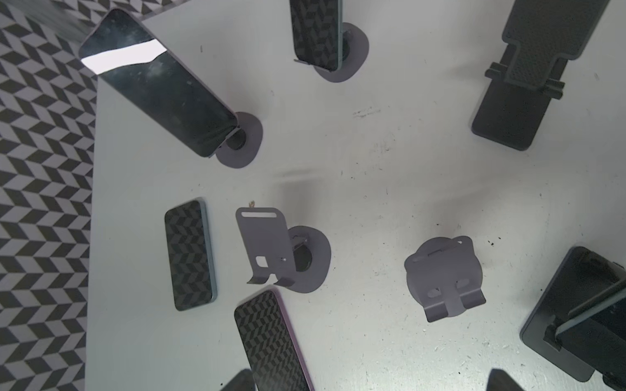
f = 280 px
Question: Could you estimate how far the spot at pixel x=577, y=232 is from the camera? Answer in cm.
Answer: From the lens, the spot at pixel x=577, y=232 is about 25.4 cm away.

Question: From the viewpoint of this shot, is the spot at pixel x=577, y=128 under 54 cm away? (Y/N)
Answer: Y

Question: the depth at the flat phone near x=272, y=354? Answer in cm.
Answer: From the viewpoint of this photo, the flat phone near x=272, y=354 is 36.7 cm away.

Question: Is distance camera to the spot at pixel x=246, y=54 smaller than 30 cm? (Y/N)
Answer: N

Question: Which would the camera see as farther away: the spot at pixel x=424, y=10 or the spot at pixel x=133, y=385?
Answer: Of the two, the spot at pixel x=424, y=10 and the spot at pixel x=133, y=385, the farther is the spot at pixel x=133, y=385.

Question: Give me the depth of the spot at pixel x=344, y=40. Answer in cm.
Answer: The distance from the camera to the spot at pixel x=344, y=40 is 41.1 cm.

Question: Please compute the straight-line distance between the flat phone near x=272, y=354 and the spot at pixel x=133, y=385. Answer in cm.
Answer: The distance from the flat phone near x=272, y=354 to the spot at pixel x=133, y=385 is 25.2 cm.

